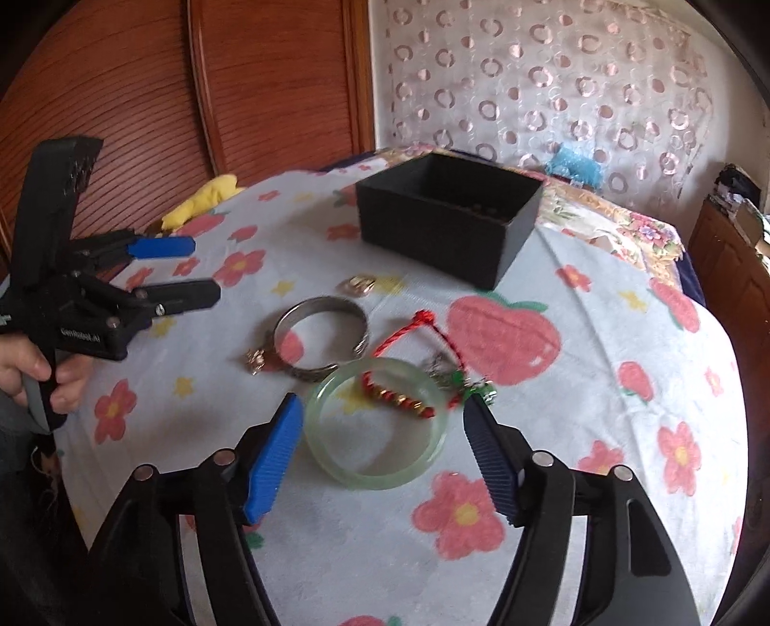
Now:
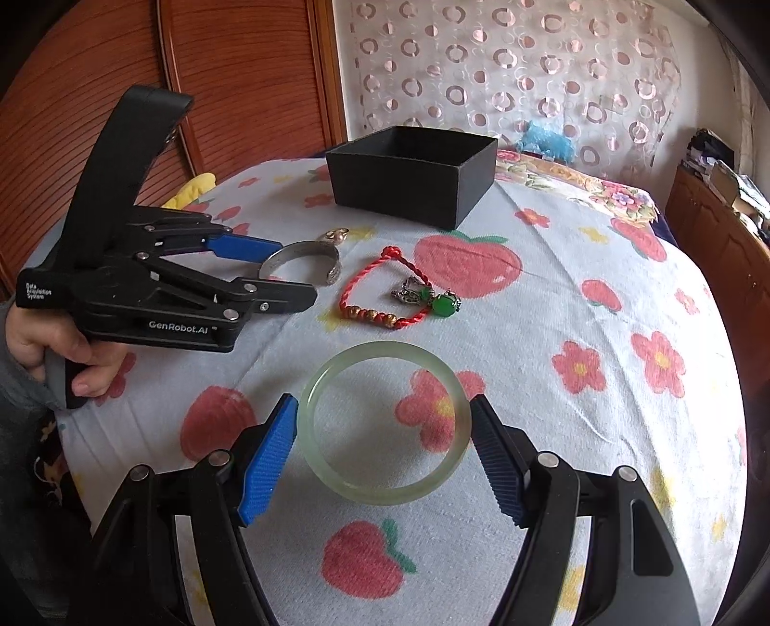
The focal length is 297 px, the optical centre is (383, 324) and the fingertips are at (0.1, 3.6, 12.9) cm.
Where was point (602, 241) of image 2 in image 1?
[640, 308]
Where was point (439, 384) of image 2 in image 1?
[461, 489]
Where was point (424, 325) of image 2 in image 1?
[453, 417]
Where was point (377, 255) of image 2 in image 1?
[406, 319]
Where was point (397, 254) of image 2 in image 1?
[429, 321]
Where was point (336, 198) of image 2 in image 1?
[362, 233]
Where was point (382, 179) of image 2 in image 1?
[417, 224]
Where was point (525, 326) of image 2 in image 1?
[557, 422]
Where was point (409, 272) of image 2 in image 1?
[441, 344]
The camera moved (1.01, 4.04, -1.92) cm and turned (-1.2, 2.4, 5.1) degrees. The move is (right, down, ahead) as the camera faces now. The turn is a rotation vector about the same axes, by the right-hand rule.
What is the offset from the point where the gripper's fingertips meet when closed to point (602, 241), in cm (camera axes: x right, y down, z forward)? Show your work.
Same point in image 1: (640, 308)
Lens distortion: too large to triangulate
Depth ~ 21.3 cm
Right of the camera ~ 20.4 cm
Down from the camera ~ -7.8 cm
From the fingertips = (right, down, depth) - fingertips = (20.4, -7.8, 21.3) - (0.1, 3.6, 12.9) = (20.3, -11.4, 8.4) cm
Between the fingers? no
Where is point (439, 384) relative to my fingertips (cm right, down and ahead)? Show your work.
Same point in image 1: (461, 489)
Lens distortion: too large to triangulate
Depth ~ 13.8 cm
Right of the camera = (x - centre x) * depth / focal length = (439 - 383) * 13.8 / 297 = 2.6 cm
Down from the camera = (y - centre y) * depth / focal length = (384 - 324) * 13.8 / 297 = 2.8 cm
From the fingertips = (right, down, depth) - fingertips = (2.6, 2.8, 13.8) - (0.1, 3.6, 12.9) = (2.5, -0.8, 0.9) cm
Between the fingers? maybe
